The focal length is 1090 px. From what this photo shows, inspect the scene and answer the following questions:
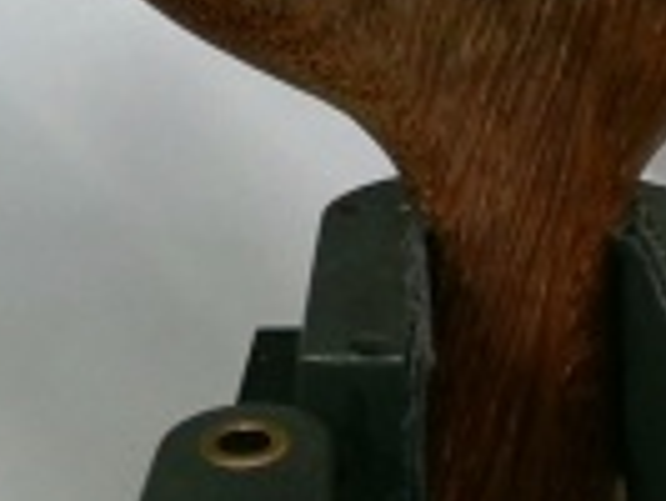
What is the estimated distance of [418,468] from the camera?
7.8cm

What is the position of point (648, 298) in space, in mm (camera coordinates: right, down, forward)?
(25, 4, 84)

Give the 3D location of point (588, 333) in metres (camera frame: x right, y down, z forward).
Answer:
(0.021, 0.007, 0.090)

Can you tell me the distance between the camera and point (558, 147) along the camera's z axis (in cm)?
8.8

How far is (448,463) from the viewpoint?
90 millimetres

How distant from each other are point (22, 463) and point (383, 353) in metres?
0.151

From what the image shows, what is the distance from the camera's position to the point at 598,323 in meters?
0.090

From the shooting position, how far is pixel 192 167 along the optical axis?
0.860ft

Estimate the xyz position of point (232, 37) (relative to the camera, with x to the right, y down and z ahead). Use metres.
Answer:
(-0.008, -0.018, 0.093)

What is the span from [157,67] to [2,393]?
104 mm

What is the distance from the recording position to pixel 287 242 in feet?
0.800

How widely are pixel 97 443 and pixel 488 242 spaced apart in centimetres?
13.9

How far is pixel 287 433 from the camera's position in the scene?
73 millimetres

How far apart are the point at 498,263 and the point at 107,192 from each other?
18.0 cm

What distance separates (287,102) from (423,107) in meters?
0.190

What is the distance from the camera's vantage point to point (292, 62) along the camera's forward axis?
92 millimetres

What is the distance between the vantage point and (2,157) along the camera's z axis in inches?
10.52
